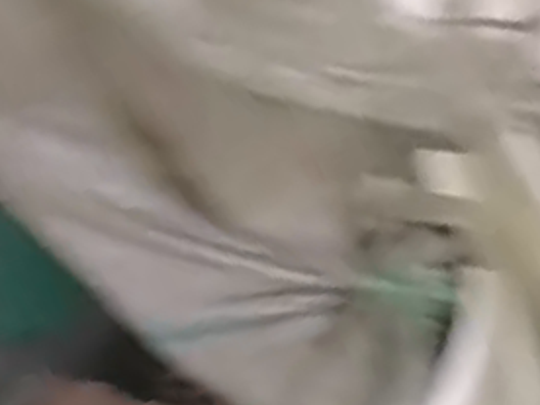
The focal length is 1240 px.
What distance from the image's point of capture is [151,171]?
0.623 metres

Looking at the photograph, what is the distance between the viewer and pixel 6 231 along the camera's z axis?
1411 mm

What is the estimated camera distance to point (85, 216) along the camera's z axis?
0.616 meters

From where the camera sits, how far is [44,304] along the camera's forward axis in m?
1.374

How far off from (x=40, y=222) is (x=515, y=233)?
234 millimetres

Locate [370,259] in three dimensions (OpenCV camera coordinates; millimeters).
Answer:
(52, 29, 640)

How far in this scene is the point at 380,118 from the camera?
51.8cm

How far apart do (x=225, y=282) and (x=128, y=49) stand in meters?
0.172

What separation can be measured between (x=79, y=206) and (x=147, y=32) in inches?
6.24

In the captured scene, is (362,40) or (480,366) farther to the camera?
(480,366)

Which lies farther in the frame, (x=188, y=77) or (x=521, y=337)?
(x=521, y=337)

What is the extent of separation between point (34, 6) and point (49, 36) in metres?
0.015

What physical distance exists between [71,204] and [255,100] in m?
0.144

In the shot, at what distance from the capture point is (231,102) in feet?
1.693

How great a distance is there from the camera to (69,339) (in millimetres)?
1350

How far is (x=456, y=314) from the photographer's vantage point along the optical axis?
634 millimetres

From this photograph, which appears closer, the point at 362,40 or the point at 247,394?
the point at 362,40

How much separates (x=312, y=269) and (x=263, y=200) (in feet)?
0.212

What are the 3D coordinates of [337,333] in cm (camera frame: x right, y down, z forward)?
(3.5, 6.8, 63.9)

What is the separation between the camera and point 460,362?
0.620 meters

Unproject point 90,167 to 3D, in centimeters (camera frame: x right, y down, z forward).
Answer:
(-8.7, -1.7, 61.2)
